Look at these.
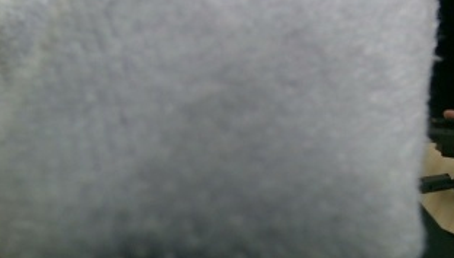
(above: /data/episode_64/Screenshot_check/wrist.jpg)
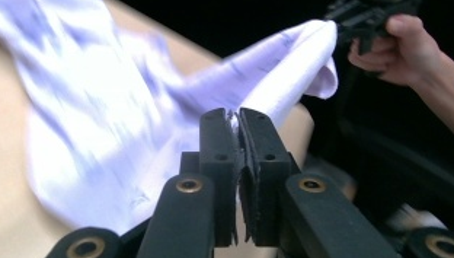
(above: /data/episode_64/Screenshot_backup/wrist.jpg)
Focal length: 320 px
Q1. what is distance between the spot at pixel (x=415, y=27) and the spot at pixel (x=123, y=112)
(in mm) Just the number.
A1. 325

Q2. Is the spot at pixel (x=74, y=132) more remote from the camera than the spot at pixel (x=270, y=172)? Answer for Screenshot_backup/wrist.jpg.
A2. Yes

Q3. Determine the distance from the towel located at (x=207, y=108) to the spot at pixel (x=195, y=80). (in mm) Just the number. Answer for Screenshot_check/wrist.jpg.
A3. 5

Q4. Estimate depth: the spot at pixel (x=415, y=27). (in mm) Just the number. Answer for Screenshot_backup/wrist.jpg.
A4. 342

